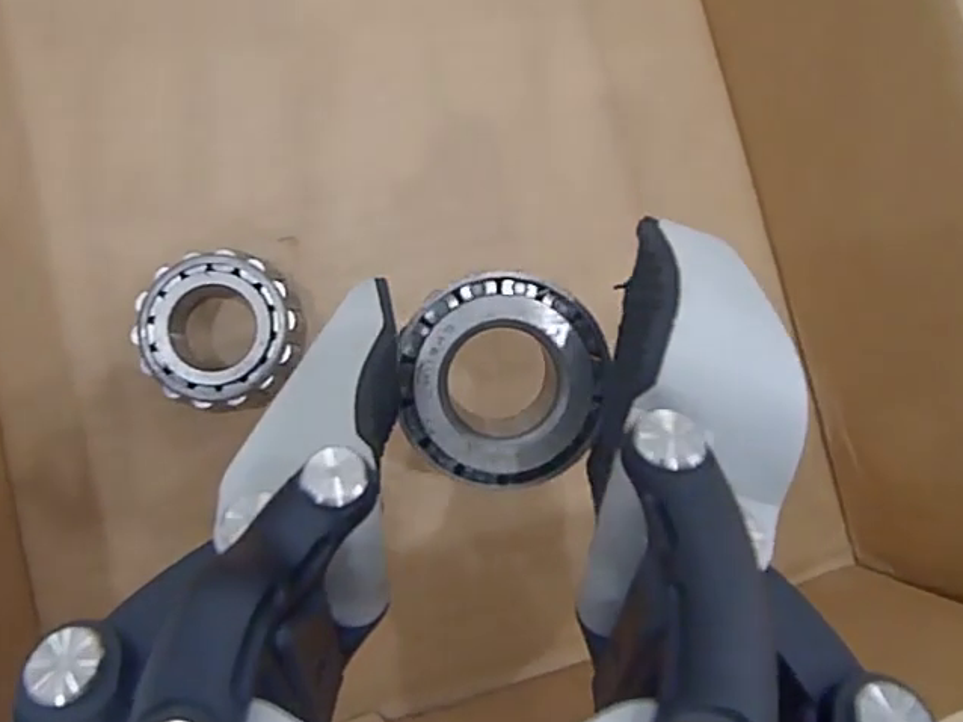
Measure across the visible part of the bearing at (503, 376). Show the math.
Real size ≈ 3.7 cm
Opposite edges: (503, 272), (503, 487)
Apparent size = 487 - 272 = 215 px
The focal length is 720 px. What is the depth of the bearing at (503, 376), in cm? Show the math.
Distance from the camera = focal length * real size / apparent size = 720 * 3.7 / 215 = 12.4 cm
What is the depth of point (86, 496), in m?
0.163
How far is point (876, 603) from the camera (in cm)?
15.9
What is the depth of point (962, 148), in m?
0.138
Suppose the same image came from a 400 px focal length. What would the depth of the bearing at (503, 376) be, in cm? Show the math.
Distance from the camera = focal length * real size / apparent size = 400 * 3.7 / 215 = 6.9 cm
